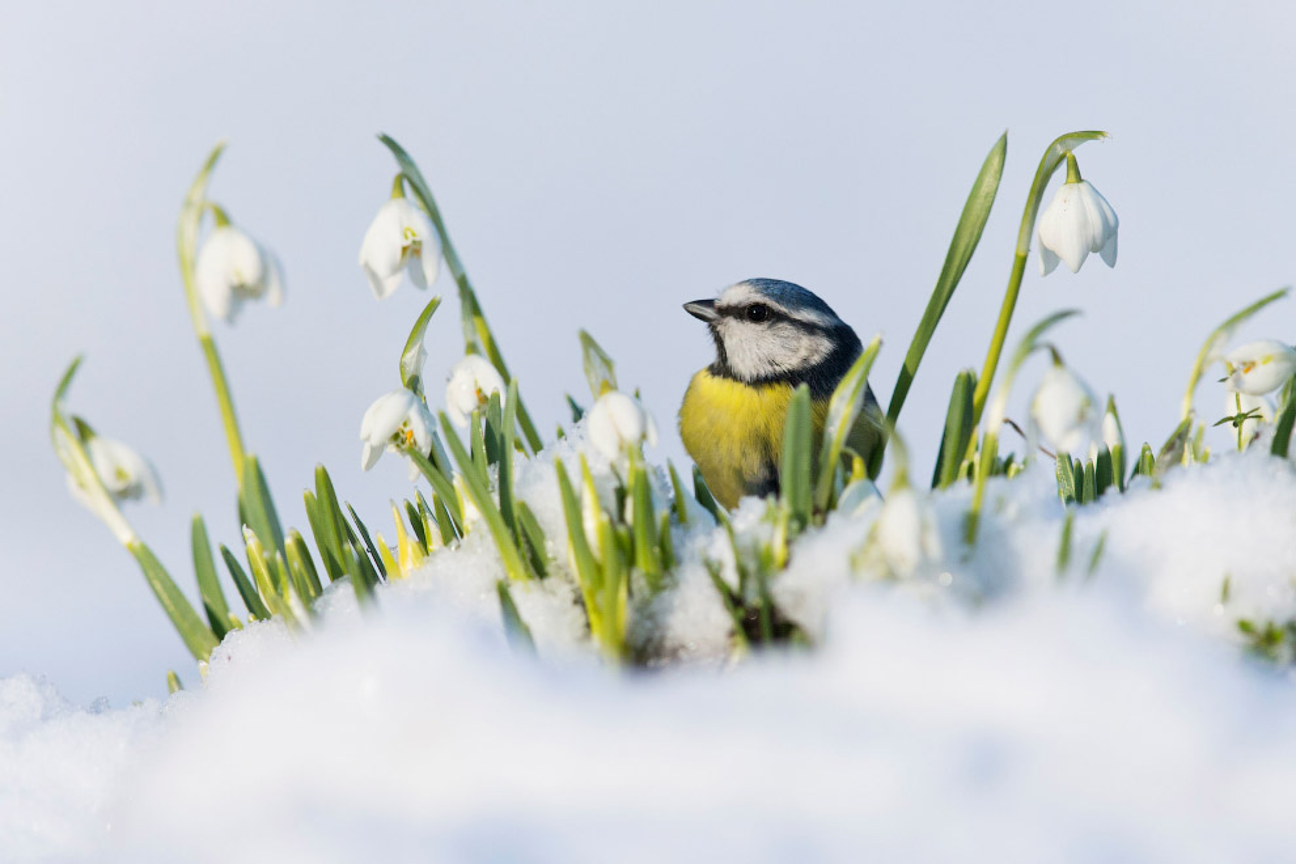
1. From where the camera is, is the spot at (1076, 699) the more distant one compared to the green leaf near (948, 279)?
no
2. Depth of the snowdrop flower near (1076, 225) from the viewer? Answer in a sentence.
The camera sees the snowdrop flower near (1076, 225) at a depth of 26.8 cm.
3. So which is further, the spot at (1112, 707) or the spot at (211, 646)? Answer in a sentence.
Ranking the spot at (1112, 707) and the spot at (211, 646) by depth, the farther comes out as the spot at (211, 646).
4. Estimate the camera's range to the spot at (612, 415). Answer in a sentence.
Seen from the camera, the spot at (612, 415) lies at a depth of 24.6 cm.
